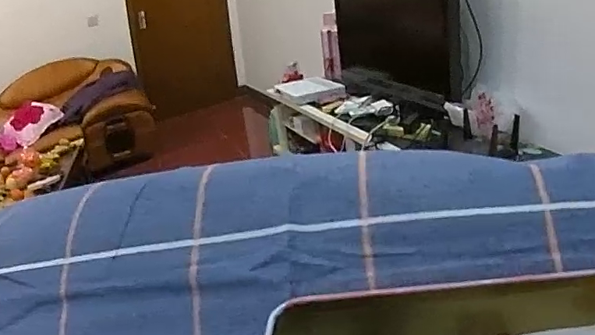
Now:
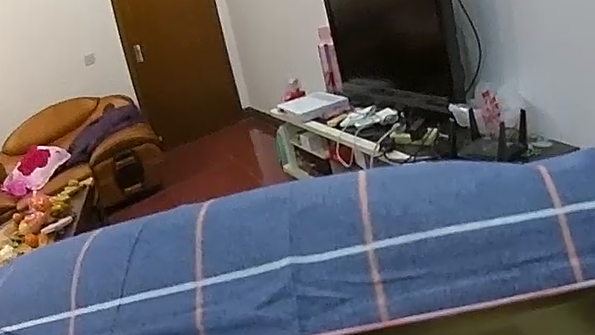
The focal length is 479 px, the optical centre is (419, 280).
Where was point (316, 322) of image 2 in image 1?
[308, 287]
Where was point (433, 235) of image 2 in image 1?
[426, 217]
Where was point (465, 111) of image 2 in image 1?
[459, 110]
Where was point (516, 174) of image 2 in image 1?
[509, 170]
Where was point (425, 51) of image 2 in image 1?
[426, 48]
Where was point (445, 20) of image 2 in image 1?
[450, 19]
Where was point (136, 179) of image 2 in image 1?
[125, 146]
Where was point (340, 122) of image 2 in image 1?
[335, 109]
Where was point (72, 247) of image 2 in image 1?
[72, 197]
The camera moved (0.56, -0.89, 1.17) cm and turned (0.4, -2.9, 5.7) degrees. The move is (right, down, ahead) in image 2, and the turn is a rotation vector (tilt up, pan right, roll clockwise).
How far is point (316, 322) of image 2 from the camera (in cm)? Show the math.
In image 1: (308, 287)
Lens distortion: small
With the camera's turn undone = (308, 287) rotated by (-0.4, 2.9, -5.7) degrees = (335, 300)
Disparity in y = 300 − 322 = -22 px
Pixels from centre = 300 − 280 = 20 px
Depth = (focal length × move down − pixels from centre × move ahead) ÷ disparity = (479 × (-0.89) − 20 × 1.17) ÷ (-22) = (-426.31 − 23.4) ÷ (-22) = -449.71 ÷ (-22) = 20.4 cm
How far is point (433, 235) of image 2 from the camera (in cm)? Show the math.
In image 1: (426, 217)
Lens distortion: small
With the camera's turn undone = (426, 217) rotated by (-0.4, 2.9, -5.7) degrees = (444, 219)
Disparity in y = 219 − 235 = -16 px
Pixels from centre = 219 − 280 = -61 px
Depth = (focal length × move down − pixels from centre × move ahead) ÷ disparity = (479 × (-0.89) − (-61) × 1.17) ÷ (-16) = (-426.31 − (-71.37)) ÷ (-16) = -354.94 ÷ (-16) = 22.2 cm
